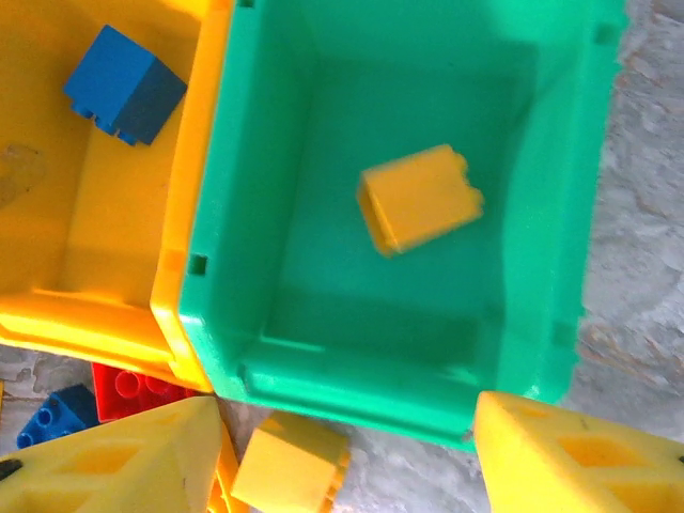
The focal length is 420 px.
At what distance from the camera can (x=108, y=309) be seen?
7.57 inches

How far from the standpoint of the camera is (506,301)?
160mm

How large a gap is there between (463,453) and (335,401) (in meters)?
0.075

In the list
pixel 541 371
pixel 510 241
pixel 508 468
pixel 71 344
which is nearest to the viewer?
pixel 508 468

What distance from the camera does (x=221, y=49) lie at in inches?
5.45

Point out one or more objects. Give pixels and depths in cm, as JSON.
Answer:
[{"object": "yellow lego", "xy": [291, 465], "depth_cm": 17.5}, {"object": "green container", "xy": [534, 214], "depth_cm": 14.1}, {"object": "blue lego", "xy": [123, 84], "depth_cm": 19.2}, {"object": "yellow-orange container", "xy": [64, 258], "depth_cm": 22.2}]

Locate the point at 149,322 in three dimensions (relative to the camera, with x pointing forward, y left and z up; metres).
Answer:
(0.184, 0.086, -0.029)

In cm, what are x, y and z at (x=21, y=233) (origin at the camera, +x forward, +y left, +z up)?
(19.7, 15.3, 1.1)

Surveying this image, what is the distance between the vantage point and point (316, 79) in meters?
0.208

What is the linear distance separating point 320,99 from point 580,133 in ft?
0.415

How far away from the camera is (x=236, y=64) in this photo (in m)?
0.136

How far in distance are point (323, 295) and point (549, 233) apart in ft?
0.358

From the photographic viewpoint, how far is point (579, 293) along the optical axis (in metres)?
0.120

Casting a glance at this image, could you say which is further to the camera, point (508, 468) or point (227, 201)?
point (227, 201)

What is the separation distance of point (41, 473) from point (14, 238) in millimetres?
177

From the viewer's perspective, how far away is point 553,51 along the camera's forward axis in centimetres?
15.0

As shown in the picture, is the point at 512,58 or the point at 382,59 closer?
the point at 512,58

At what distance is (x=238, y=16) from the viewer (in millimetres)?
136
